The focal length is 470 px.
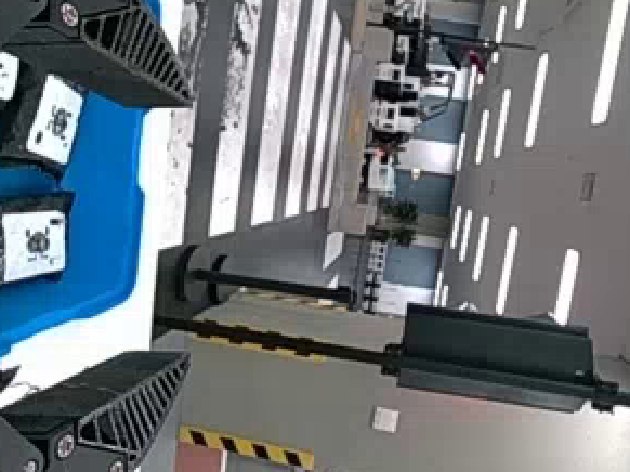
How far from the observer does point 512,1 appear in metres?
7.89

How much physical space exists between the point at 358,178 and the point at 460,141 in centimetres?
405.3

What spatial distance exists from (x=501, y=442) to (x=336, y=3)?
4478mm

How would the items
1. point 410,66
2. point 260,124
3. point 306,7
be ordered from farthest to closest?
point 410,66 > point 306,7 > point 260,124

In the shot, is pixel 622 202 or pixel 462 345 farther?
pixel 622 202

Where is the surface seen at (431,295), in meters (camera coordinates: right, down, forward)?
(2.785, 1.413, 10.942)

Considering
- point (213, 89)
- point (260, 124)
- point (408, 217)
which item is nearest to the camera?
point (213, 89)

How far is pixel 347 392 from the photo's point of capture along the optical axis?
2540 mm

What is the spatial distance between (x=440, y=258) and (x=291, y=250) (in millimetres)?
6926

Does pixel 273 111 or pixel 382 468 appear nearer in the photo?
pixel 382 468

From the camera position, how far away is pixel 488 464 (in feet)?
7.98

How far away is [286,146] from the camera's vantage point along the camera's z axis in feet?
13.22

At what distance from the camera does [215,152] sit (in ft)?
8.72

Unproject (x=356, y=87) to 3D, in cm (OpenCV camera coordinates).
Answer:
(63.9, -227.4, 710.8)

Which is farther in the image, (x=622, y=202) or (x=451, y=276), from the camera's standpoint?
(x=451, y=276)

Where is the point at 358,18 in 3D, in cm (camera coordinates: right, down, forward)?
(59.0, -293.9, 622.9)

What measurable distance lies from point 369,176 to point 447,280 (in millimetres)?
2955

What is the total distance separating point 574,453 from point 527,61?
6.22m

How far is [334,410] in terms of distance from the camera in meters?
2.56

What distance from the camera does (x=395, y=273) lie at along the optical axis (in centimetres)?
1114.4

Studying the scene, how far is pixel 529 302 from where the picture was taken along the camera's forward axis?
5.07m

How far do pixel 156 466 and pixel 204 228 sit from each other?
1.30 metres

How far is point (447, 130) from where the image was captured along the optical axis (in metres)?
10.52
